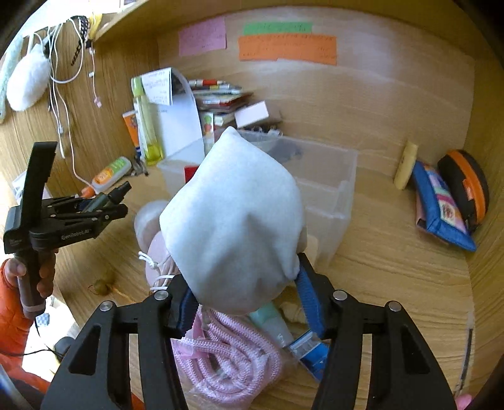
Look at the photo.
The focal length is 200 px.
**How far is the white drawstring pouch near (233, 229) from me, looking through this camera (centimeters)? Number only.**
8.7

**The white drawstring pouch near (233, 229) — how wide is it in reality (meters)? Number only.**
0.075

